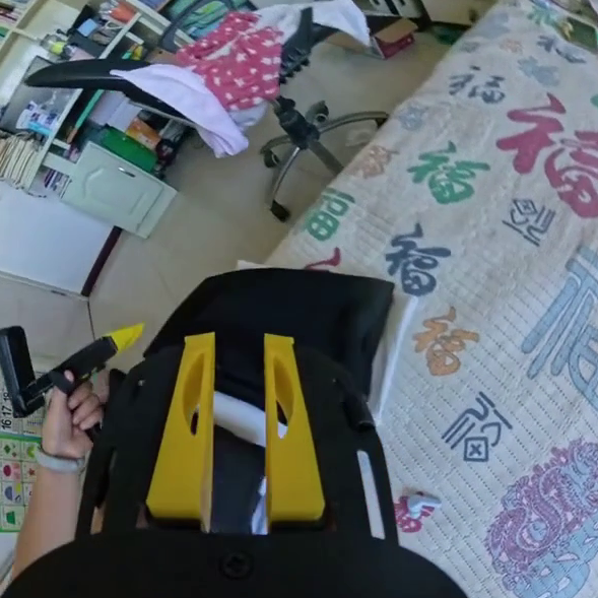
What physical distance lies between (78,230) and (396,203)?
92.04 inches

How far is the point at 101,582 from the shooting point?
0.03 meters

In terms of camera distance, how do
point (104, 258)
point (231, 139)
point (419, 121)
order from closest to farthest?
point (419, 121), point (231, 139), point (104, 258)

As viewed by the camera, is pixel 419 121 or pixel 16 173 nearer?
pixel 419 121

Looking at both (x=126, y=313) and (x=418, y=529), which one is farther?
(x=126, y=313)

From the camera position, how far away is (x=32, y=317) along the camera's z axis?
1469 mm

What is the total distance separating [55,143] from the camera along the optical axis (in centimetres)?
103.7

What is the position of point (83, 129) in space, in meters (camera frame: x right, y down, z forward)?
(-1.185, -1.075, 1.229)

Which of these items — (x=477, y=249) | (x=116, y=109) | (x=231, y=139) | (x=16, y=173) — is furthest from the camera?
(x=116, y=109)

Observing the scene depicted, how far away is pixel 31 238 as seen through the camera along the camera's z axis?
1.51 metres

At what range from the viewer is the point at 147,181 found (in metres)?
1.50

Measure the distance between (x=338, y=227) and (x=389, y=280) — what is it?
0.11 metres

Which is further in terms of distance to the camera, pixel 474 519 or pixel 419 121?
pixel 419 121

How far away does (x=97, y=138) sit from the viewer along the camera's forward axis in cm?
128.4

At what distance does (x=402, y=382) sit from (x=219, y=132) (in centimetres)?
63.6

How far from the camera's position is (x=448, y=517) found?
8.75 inches

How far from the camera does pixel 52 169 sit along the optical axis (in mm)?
1144

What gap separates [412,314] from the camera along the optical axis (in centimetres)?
31.8

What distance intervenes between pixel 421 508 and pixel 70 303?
8.846ft

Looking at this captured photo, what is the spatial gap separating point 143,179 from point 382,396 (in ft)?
5.74

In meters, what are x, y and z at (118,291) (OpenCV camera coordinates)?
(-1.275, -0.089, 1.772)

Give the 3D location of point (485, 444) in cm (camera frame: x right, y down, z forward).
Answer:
(19.6, 13.3, 23.4)

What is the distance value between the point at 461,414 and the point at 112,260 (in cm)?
246.2
